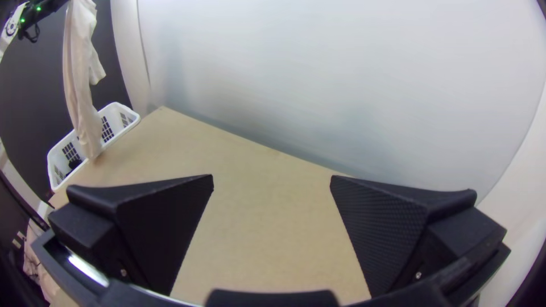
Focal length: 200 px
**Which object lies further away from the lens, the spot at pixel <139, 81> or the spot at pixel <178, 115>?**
the spot at pixel <139, 81>

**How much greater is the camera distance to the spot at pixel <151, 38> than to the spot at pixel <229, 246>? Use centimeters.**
approximately 46.5 centimeters

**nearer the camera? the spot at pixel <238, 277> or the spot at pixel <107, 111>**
the spot at pixel <238, 277>

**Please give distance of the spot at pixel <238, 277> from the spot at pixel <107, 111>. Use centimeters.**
approximately 108.9 centimeters

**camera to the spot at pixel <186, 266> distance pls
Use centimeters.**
approximately 30.6 centimeters

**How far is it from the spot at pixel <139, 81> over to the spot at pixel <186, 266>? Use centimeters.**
approximately 129.3 centimeters

